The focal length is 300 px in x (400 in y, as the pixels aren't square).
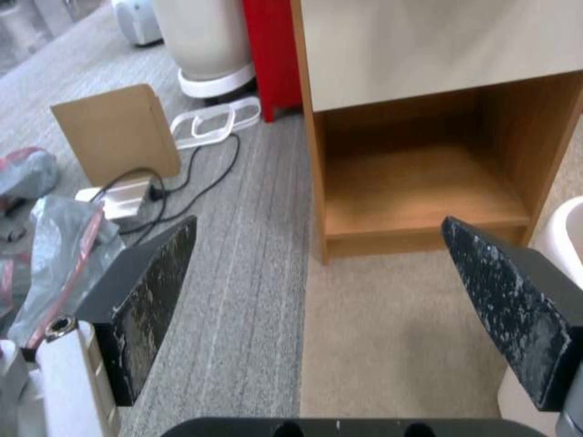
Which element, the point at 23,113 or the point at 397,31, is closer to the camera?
the point at 397,31

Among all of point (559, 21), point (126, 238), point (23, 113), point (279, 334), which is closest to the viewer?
point (559, 21)

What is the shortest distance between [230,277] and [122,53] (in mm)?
1775

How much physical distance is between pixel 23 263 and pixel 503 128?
1.08 m

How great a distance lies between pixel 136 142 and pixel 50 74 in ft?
5.32

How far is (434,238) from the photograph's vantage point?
0.59m

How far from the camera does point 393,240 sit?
1.981ft

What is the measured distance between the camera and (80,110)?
2.797 feet

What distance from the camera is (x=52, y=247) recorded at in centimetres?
60.8

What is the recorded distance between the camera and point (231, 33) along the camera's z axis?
3.286 feet

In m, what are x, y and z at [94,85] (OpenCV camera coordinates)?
(-1.103, -0.556, 1.642)

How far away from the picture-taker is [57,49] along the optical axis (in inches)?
90.01

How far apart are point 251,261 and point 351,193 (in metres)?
0.26

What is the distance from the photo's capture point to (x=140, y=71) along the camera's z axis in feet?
5.32

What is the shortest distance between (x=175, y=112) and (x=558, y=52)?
3.974ft

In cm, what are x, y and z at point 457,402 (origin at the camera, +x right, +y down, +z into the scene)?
(25.5, 21.3, 45.2)

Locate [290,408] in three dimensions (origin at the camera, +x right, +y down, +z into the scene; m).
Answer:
(-0.002, 0.237, 0.490)

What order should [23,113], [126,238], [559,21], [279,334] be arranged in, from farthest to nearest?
[23,113] > [126,238] > [279,334] > [559,21]

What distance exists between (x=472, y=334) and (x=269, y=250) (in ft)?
1.37

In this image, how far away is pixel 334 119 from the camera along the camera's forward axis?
2.591 feet

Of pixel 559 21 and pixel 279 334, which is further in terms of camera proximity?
pixel 279 334

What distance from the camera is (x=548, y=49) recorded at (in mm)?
373
